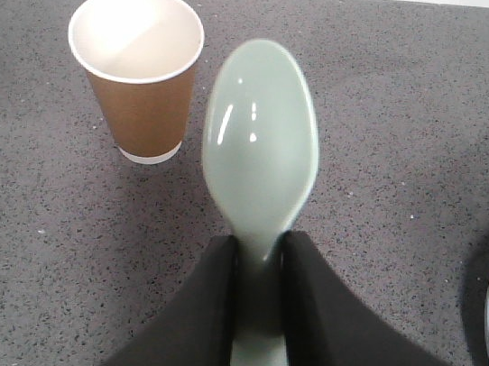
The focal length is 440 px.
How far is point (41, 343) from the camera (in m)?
0.315
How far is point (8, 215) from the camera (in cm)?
35.9
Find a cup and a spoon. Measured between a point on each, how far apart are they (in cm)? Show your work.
Cup: pixel (135, 36), depth ~ 34.3 cm
Spoon: pixel (260, 134), depth ~ 12.5 cm
Gap in the image plane ~ 12.4 cm
Depth gap = 34.3 - 12.5 = 21.8 cm
Distance = sqrt(gap in the image plane**2 + depth gap**2) = sqrt(12.4**2 + 21.8**2) = 25.1 cm
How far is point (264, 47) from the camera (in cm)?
13.0
